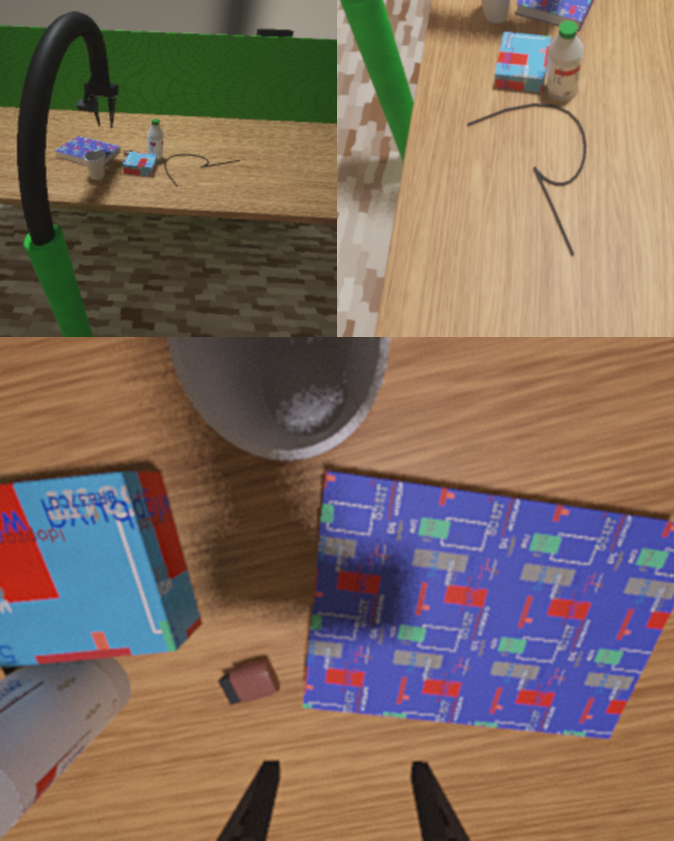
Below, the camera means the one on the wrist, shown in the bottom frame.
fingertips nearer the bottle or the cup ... The bottle
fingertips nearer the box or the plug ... The plug
